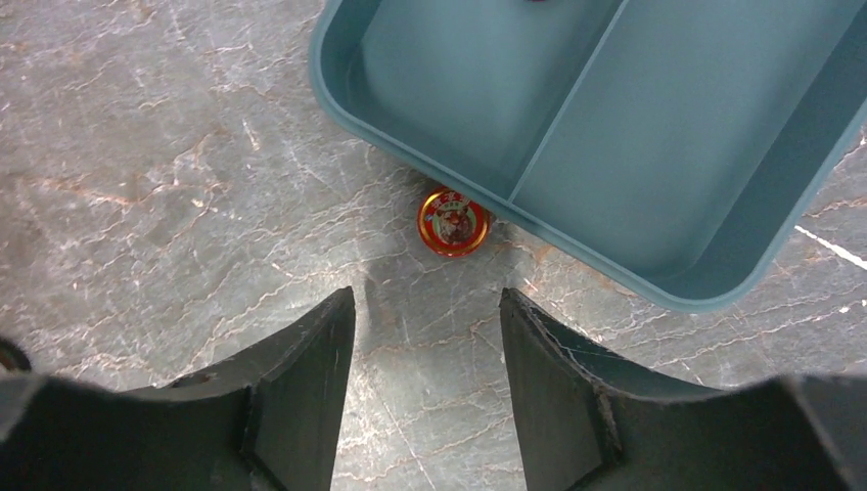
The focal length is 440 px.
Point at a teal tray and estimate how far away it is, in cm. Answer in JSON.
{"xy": [613, 133], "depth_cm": 15.8}
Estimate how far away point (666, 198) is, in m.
0.159
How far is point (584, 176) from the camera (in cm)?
16.0
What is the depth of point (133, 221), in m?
0.172
